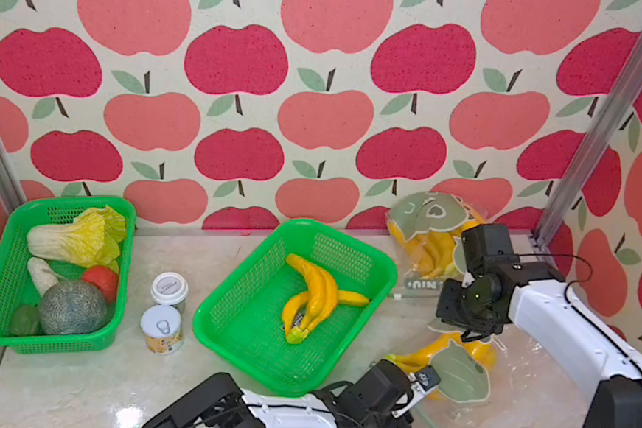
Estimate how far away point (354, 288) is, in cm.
110.1
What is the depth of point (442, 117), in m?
1.060
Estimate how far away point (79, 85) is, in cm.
99.7
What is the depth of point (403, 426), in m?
0.846
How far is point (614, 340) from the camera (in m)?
0.548
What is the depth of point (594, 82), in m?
0.991
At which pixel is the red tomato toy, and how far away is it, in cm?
(99, 275), 106.6 cm
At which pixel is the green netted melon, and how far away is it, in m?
(71, 307), 0.960 m
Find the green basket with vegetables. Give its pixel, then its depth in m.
(59, 274), 1.109 m
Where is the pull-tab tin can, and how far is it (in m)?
(161, 325), 1.008 m
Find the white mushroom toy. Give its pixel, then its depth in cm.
(42, 277), 110.0 cm
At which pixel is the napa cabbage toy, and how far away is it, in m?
(94, 238), 1.086 m
